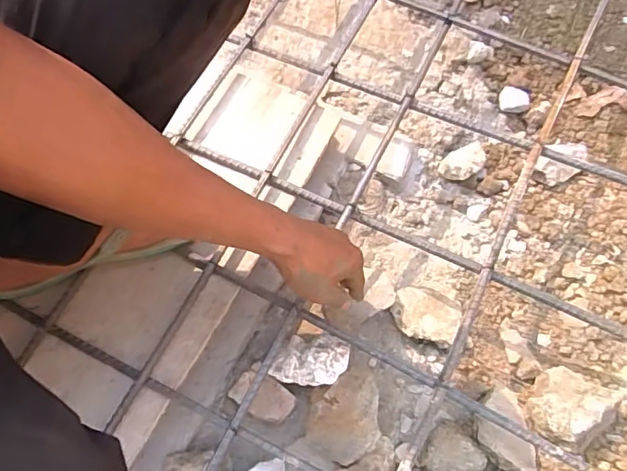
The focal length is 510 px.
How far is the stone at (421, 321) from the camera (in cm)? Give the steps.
Edges: (392, 305), (458, 329)
Real size: about 9.0 cm
Size in the image = sqrt((458 - 392)^2 + (329 - 305)^2) = 70 px
Depth = focal length * real size / size in the image = 510 * 9.0 / 70 = 65.6 cm
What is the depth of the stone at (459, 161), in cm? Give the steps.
Edges: (440, 175), (485, 152)
Real size: about 7.4 cm
Size in the image = sqrt((485 - 440)^2 + (175 - 152)^2) = 51 px
Depth = focal length * real size / size in the image = 510 * 7.4 / 51 = 74.0 cm
